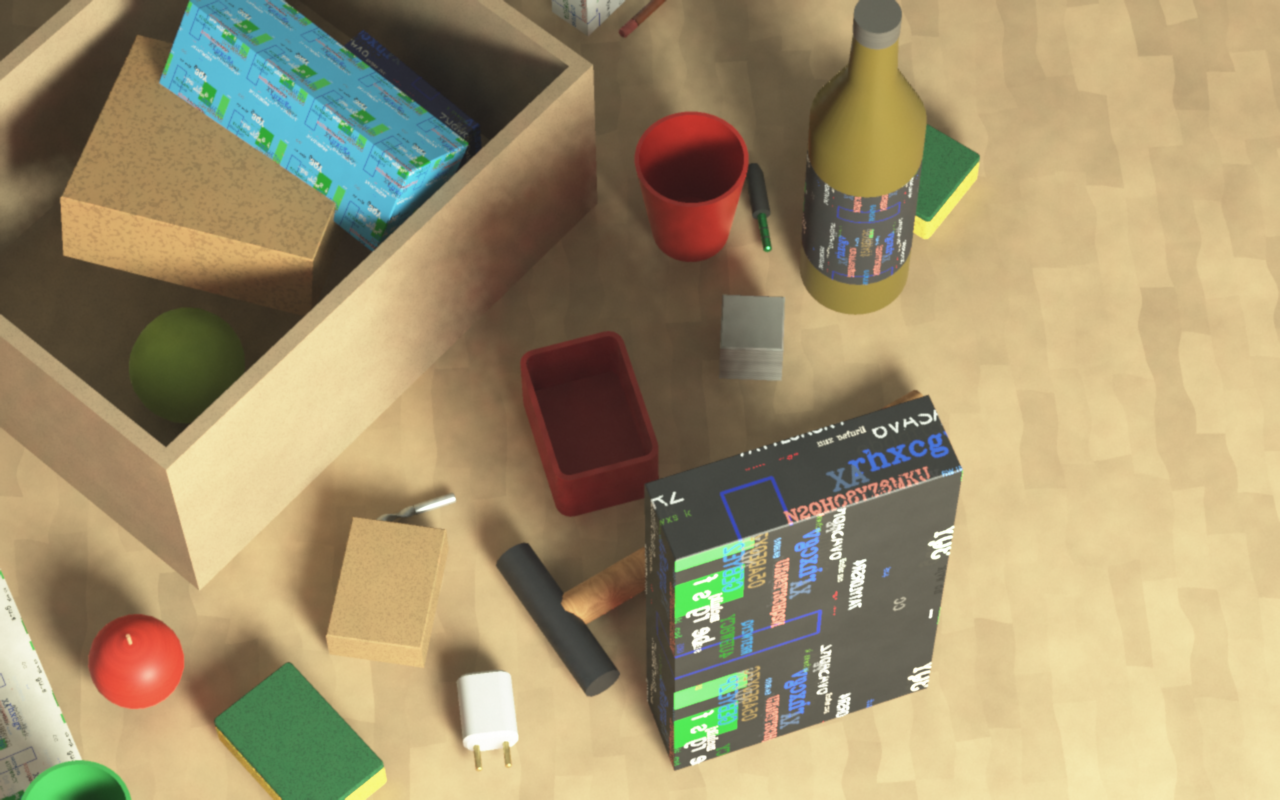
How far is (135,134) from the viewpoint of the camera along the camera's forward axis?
86.68 inches

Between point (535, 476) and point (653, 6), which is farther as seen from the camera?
point (653, 6)

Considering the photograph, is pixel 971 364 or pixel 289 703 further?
pixel 971 364

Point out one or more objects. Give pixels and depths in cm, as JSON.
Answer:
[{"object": "bin", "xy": [589, 423], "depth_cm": 227.2}, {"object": "cube", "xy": [752, 337], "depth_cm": 225.8}]

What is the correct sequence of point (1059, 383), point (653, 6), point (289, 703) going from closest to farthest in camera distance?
point (289, 703) → point (1059, 383) → point (653, 6)

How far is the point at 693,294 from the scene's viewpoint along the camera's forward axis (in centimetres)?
232.4

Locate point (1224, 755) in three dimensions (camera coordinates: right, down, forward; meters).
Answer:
(0.376, 0.229, 2.153)

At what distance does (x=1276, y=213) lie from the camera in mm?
2354

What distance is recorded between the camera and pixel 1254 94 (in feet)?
7.884

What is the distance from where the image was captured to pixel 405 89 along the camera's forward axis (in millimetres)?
2317

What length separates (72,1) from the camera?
7.353 ft

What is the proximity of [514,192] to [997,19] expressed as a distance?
0.422 metres

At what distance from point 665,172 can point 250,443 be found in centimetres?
37.5

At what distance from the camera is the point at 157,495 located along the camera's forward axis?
2122mm

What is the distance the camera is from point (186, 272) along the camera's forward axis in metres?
2.192

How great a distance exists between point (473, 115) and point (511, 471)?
27.8cm

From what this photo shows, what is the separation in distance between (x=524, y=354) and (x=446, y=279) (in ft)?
0.238

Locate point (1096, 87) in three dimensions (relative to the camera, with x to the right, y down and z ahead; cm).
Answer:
(32.8, -22.5, 240.7)
